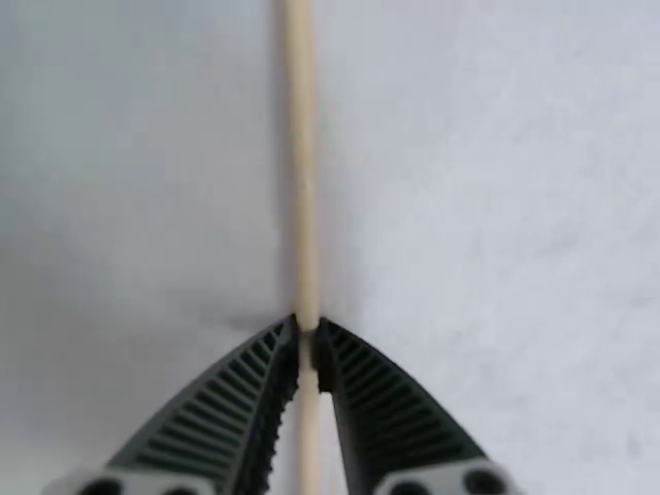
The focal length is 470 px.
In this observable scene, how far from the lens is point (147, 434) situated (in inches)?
3.49

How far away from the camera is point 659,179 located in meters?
0.115

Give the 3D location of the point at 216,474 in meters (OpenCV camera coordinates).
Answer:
(-0.018, 0.040, 0.081)

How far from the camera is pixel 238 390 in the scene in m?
0.098

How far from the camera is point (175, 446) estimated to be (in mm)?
86

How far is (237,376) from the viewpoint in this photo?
0.101 metres

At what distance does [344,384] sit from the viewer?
0.337 feet

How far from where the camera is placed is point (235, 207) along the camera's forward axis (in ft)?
0.405

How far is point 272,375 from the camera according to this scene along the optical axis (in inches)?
4.14

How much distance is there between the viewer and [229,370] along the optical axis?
0.333 feet
